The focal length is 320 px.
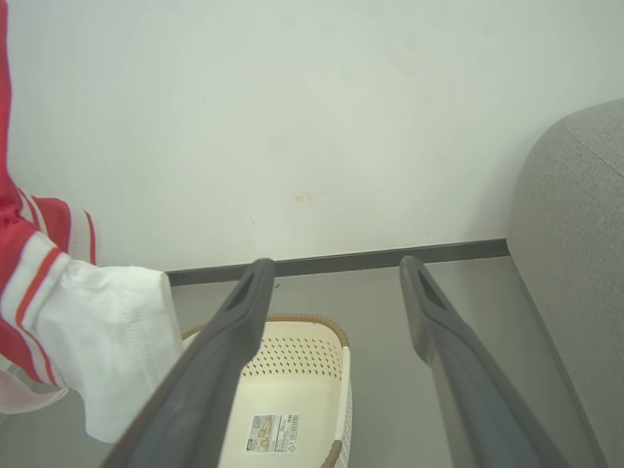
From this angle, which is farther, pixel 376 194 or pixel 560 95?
pixel 376 194

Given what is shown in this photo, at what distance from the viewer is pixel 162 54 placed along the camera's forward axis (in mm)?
551

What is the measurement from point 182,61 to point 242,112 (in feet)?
0.371

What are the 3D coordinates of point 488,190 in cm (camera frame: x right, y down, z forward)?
(32.5, -8.1, 56.6)

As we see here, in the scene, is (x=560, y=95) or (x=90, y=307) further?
(x=560, y=95)

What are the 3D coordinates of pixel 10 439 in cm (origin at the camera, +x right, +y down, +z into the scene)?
(-62.3, 42.2, 66.0)

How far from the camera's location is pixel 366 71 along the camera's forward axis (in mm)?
497

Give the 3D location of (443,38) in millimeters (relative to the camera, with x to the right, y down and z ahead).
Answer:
(183, -273, 445)

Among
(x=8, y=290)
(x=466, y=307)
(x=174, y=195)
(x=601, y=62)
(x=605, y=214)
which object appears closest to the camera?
(x=8, y=290)

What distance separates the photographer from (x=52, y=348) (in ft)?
0.510

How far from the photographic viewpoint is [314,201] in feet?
2.174

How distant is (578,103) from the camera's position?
17.53 inches

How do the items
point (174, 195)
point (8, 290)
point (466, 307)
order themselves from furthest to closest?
point (174, 195)
point (466, 307)
point (8, 290)

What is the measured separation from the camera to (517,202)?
0.482 m

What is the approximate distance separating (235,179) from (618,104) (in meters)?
0.612

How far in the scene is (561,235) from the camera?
0.340 metres

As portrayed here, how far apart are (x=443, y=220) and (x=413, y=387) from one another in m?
0.325

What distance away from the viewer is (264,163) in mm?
634

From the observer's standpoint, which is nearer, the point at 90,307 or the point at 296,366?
the point at 90,307

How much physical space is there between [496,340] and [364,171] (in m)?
0.378

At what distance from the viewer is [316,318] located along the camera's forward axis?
0.476 m

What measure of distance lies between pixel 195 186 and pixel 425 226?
1.572 ft

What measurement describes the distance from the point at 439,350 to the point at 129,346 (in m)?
0.144
